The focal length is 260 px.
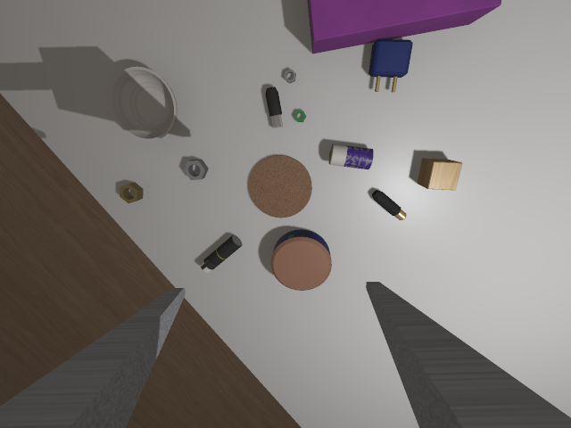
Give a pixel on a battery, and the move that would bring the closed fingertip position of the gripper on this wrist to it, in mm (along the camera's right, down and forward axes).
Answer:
[351,156], offset (86, -113, 160)

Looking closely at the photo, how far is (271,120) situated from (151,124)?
15.9 centimetres

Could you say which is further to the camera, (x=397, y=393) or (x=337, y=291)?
(x=397, y=393)

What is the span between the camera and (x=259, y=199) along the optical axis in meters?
0.360

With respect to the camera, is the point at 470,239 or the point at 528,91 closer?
the point at 528,91

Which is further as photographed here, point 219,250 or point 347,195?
point 219,250

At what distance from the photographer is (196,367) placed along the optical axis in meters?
1.600

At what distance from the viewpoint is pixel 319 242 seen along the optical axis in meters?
0.348

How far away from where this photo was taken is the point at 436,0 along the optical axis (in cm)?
23.7

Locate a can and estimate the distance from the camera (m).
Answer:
(301, 259), 0.351 m

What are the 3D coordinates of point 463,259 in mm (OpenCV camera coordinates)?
(257, 66, 371)

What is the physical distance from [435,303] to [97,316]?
1818 millimetres

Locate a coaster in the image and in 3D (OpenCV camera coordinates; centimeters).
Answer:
(280,186), at (-0.7, -3.7, 35.2)

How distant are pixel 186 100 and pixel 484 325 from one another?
55.0 cm

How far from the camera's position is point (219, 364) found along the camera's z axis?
5.171ft

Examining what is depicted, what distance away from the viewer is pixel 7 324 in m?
1.601

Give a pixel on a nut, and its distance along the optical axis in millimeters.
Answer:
[297,113], 317 millimeters

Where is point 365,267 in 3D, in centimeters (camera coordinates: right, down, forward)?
(12.1, 8.1, 38.7)

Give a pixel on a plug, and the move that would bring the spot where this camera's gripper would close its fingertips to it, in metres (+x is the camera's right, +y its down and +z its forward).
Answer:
(274, 106), offset (-0.007, -0.173, 0.159)

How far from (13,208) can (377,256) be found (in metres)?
1.812

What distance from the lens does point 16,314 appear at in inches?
61.72

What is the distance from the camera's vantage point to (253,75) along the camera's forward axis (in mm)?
313
